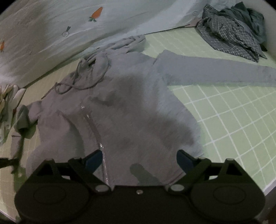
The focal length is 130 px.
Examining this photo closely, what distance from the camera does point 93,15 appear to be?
32.6cm

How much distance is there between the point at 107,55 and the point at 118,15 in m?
0.204

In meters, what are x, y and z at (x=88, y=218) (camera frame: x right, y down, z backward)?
(-0.020, 0.037, -0.034)

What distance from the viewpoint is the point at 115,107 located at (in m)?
0.234

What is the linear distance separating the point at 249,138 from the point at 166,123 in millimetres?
165

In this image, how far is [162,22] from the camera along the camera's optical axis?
44.8 centimetres

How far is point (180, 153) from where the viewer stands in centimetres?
11.1

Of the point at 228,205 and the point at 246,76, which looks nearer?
the point at 228,205

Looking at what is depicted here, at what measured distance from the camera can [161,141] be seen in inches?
7.27

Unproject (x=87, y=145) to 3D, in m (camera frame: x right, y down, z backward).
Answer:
(-0.095, 0.047, -0.212)

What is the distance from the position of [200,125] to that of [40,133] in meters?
0.374

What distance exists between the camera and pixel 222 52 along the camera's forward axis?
0.340 meters

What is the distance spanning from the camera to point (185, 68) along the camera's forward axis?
0.301 m

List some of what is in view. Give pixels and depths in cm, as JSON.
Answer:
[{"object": "green grid mat", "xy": [232, 120], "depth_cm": 19.9}, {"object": "crumpled checked shirt", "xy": [232, 31], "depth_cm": 30.8}, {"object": "grey zip-up hoodie", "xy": [130, 107], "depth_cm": 22.7}]

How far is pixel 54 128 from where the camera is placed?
0.793 feet

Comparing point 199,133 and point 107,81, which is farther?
point 107,81

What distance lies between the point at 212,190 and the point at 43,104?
0.459 m

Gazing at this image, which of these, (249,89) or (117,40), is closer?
(249,89)
